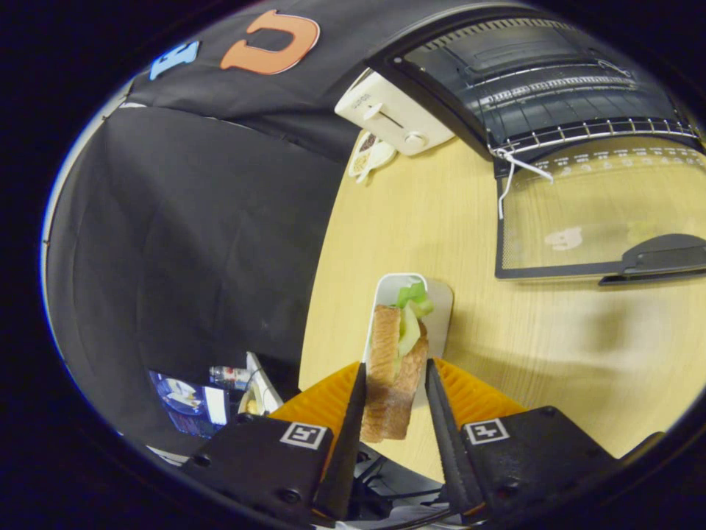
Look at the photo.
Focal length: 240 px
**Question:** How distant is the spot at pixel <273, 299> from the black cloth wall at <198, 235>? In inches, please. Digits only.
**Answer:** 14.5

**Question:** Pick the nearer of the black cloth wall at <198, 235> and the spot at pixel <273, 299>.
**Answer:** black cloth wall at <198, 235>

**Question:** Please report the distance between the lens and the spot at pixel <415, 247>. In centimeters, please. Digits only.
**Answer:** 26.9

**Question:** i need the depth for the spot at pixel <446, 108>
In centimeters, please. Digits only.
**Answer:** 14.0

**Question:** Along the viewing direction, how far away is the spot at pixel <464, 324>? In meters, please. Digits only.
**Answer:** 0.190

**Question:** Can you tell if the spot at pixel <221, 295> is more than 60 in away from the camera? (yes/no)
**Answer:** no

